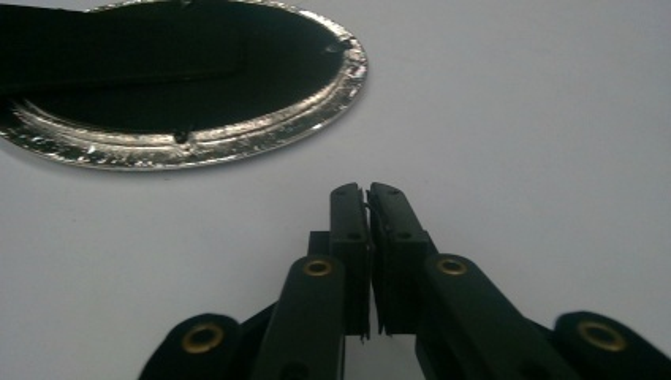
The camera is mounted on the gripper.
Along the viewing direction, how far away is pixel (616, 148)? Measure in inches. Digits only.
6.5
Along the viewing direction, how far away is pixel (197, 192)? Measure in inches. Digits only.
5.3
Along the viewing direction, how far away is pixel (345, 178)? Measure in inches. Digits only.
5.6
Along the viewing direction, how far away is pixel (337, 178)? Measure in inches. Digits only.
5.6
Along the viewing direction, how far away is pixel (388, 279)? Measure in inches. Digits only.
2.9
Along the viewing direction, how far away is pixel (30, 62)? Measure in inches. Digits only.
5.9
